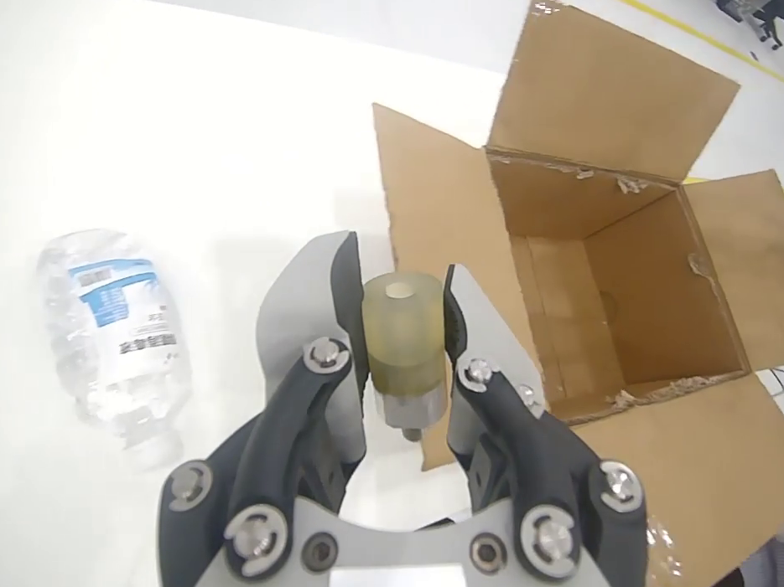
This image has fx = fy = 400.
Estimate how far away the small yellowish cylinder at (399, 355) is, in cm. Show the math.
Real size ~ 2.2 cm
Endpoints: (368, 357), (445, 354)
Apparent size = sqrt((445 - 368)**2 + (357 - 354)**2) = 77 px
Distance from the camera = focal length * real size / apparent size = 400 * 2.2 / 77 = 11.4 cm
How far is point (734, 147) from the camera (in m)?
2.79
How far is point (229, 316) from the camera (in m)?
0.36
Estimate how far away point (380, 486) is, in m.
0.37
